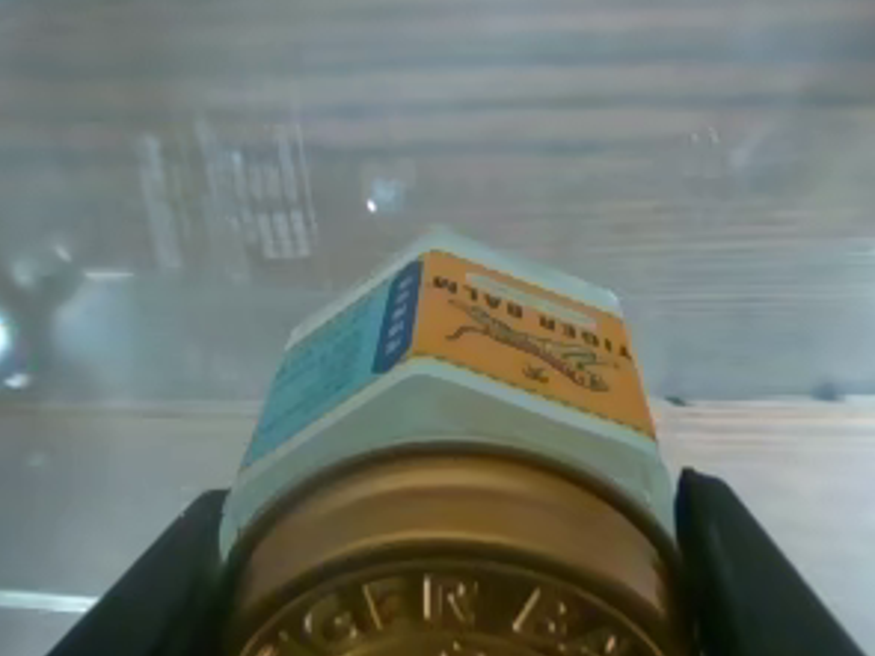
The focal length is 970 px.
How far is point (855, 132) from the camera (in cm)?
19.3
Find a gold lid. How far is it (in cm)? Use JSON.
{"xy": [455, 598], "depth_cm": 6.9}
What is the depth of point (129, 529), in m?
0.268
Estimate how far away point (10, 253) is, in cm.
24.8
